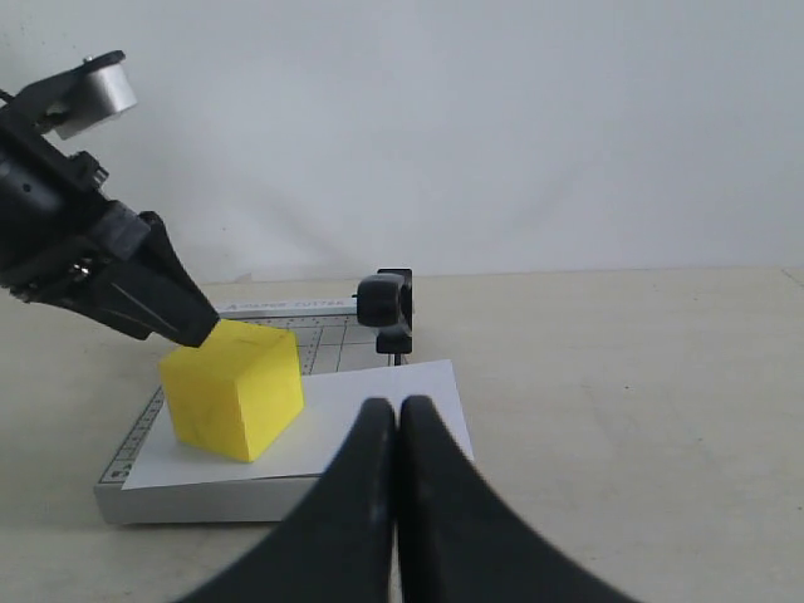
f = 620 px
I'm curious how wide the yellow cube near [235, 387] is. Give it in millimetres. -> 85 millimetres
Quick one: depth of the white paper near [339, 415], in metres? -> 0.420 metres
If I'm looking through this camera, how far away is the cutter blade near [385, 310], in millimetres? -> 254 millimetres
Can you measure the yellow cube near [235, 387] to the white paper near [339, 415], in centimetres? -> 8.6 centimetres
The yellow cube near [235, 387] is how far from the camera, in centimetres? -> 36.1 centimetres
